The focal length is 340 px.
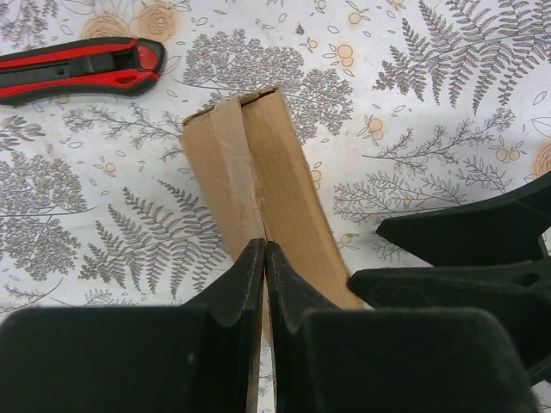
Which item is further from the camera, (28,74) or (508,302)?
(28,74)

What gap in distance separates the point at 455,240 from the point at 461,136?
0.096 meters

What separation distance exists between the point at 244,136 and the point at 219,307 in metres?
0.102

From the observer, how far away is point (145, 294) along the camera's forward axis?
288mm

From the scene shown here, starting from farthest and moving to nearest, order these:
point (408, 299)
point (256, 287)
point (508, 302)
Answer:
point (408, 299), point (508, 302), point (256, 287)

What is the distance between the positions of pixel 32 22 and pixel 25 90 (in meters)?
0.053

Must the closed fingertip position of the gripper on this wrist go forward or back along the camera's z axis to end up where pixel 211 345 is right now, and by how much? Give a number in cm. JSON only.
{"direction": "back", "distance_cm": 11.2}

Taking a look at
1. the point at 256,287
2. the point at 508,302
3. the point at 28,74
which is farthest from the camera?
the point at 28,74

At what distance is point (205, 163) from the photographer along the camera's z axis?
0.605 ft

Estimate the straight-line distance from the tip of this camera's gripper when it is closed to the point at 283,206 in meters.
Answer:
0.037

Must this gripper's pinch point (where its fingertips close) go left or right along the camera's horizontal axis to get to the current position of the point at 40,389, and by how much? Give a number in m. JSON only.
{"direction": "left", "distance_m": 0.018}

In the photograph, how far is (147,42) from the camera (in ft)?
0.777

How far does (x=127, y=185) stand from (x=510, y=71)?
0.311m

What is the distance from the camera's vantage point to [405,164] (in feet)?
0.878

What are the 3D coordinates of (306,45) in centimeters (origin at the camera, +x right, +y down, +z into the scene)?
(2.8, -12.3, 25.1)

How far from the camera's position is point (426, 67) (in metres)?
0.254

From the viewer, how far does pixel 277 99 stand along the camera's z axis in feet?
0.571

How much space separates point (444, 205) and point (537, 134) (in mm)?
89

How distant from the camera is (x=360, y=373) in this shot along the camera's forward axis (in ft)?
0.097

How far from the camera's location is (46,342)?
3.1cm

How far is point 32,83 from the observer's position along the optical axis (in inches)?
9.49

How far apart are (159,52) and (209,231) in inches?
5.47

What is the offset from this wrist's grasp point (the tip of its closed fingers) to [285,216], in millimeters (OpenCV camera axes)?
(10, -14, 32)

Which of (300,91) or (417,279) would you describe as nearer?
(417,279)

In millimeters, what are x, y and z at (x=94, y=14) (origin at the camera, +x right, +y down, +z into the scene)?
(-129, -145, 247)

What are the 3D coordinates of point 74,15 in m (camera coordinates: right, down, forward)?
(-0.144, -0.143, 0.247)

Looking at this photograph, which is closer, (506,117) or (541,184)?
(541,184)
